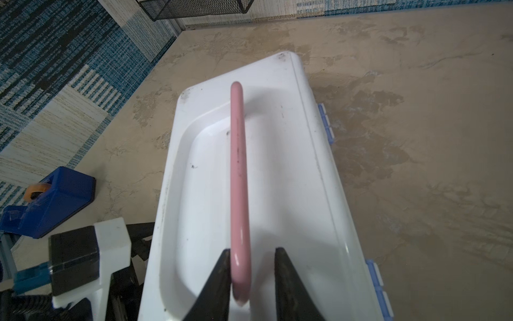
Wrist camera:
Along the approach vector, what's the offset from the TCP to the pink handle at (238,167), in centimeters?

1.6 centimeters

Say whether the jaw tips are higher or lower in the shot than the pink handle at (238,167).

lower

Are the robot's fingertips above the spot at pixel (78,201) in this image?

no

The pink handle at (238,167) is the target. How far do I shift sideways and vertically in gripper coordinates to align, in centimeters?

left by 0.6 centimeters / up by 4.4 centimeters

